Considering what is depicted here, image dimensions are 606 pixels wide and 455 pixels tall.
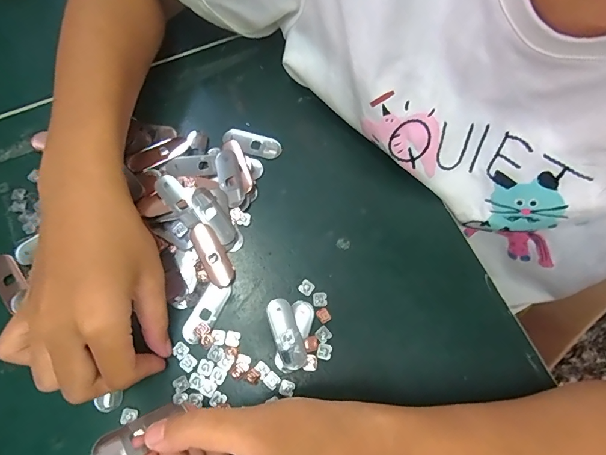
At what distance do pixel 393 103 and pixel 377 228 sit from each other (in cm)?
9.4

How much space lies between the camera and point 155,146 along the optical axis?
326mm

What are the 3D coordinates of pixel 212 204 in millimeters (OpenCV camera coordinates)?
(-70, -18, 306)

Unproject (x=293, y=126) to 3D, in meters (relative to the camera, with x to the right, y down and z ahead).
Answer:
(-0.008, -0.087, 0.338)

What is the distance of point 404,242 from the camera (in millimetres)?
306

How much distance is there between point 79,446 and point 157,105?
0.265m

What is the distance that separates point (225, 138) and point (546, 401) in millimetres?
296

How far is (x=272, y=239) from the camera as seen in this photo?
0.307 metres

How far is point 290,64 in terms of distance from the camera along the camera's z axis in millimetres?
324

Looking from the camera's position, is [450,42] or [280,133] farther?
[280,133]

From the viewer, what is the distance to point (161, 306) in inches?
10.02

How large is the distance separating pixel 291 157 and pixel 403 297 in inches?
5.65

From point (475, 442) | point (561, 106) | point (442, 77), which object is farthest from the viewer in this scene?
point (442, 77)

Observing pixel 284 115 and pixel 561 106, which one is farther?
pixel 284 115

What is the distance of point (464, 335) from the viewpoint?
0.937ft

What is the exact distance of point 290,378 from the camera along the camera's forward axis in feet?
0.887

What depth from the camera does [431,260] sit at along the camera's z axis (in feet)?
0.990

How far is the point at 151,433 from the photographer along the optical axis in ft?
0.667

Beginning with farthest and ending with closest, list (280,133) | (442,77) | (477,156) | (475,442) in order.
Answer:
1. (280,133)
2. (477,156)
3. (442,77)
4. (475,442)

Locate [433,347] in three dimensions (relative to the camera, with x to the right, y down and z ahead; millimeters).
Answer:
(94, 86, 282)

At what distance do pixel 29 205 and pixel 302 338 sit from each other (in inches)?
9.36

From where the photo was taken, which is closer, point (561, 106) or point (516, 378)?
point (561, 106)

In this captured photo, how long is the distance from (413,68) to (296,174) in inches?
4.66
